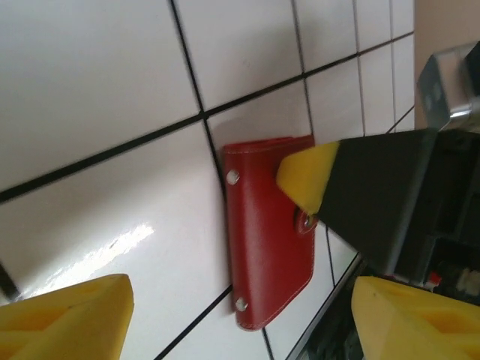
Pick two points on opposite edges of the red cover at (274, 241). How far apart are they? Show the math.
Physical size: about 10.4 cm
Opposite edges: (267, 140), (280, 311)
Size in the image = sqrt((280 - 267)^2 + (311 - 140)^2) = 171 px
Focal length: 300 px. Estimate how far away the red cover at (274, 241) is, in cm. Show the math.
Depth = focal length * physical size / size in the image = 300 * 10.4 / 171 = 18.2 cm
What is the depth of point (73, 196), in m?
0.109
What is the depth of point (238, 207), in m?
0.155
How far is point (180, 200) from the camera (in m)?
0.144
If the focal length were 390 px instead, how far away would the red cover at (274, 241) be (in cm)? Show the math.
Depth = focal length * physical size / size in the image = 390 * 10.4 / 171 = 23.7 cm
